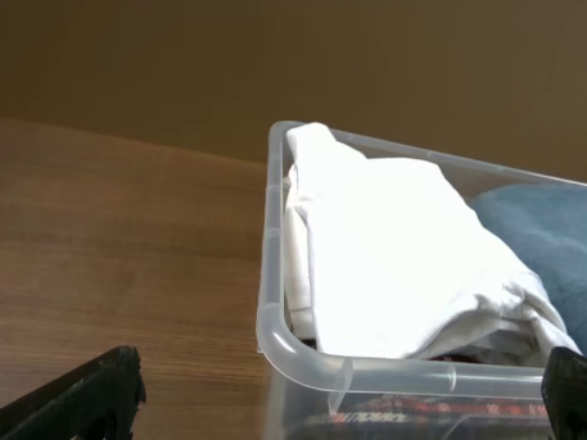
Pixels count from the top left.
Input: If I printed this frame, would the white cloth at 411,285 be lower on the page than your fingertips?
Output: No.
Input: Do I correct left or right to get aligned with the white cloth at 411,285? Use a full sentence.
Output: The white cloth at 411,285 is positioned to the gripper's right.
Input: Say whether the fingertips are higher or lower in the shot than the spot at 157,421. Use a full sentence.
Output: The fingertips are higher in the shot.
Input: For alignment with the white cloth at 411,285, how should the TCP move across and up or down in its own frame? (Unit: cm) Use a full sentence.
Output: In the gripper frame, pointing the fingers straight at the white cloth at 411,285 calls for a shift of 3.6 cm to the right and 5.7 cm down.
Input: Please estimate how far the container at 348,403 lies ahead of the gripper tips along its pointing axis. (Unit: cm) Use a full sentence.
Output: The forward offset of the container at 348,403 from the gripper's fingertips along the gripper's axis is 4.8 cm.
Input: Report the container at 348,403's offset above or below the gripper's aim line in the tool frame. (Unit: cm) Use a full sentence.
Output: In the end effector's frame, the vertical correction needed to align with the container at 348,403 is 6.8 cm down.
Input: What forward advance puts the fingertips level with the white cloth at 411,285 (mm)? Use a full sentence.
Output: The forward offset of the white cloth at 411,285 from the gripper's fingertips along the gripper's axis is 115 mm.
